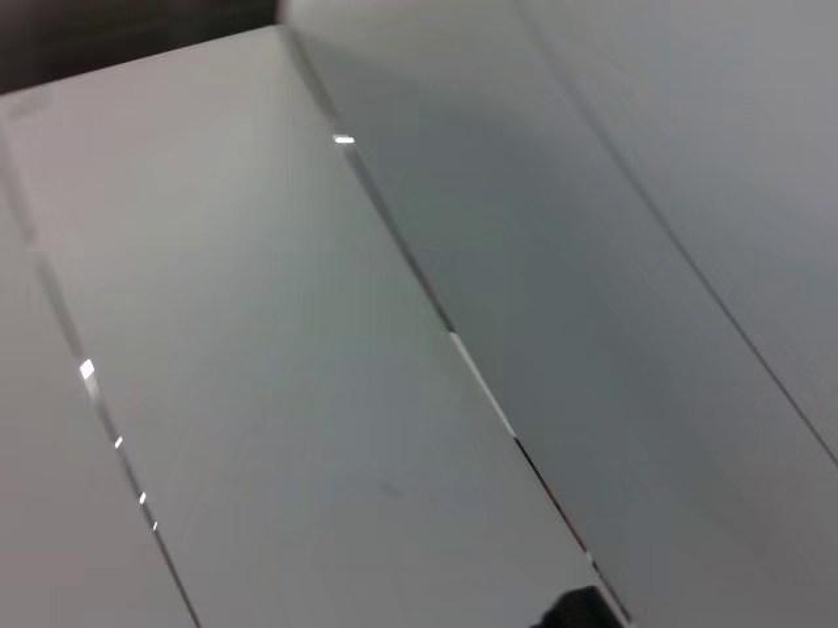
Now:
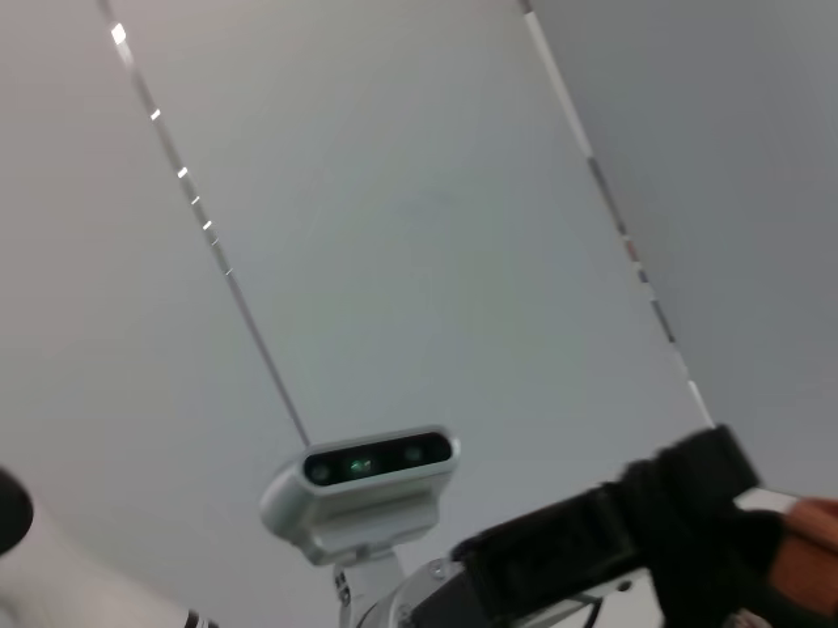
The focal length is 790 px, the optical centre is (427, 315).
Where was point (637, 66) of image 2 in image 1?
[541, 358]
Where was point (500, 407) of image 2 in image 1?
out of view
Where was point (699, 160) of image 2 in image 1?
[609, 432]
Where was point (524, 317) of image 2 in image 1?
[480, 602]
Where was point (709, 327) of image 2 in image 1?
[656, 591]
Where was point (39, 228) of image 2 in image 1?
[0, 564]
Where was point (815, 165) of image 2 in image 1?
[700, 426]
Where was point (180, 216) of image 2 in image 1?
[136, 537]
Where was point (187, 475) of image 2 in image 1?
out of view
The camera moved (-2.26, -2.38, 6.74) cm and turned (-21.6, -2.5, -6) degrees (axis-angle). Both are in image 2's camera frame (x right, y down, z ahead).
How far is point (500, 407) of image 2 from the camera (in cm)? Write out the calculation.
In image 1: out of view, so can't triangulate
Depth by eye: about 83.5 cm
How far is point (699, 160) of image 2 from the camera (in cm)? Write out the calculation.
In image 1: (609, 432)
Lens distortion: small
Without the rotation = (609, 432) rotated by (21.6, 2.5, 6) degrees = (651, 151)
Disparity in x = 651 - 699 = -48 px
Pixels from centre = 651 - 427 = 224 px
Depth = (focal length * move right - pixels from centre * move ahead) / disparity = (790 * (-2.26) - 224 * 6.74) / (-48) = (-1785.4 - 1509.76) / (-48) = -3295.16 / (-48) = 68.6 cm
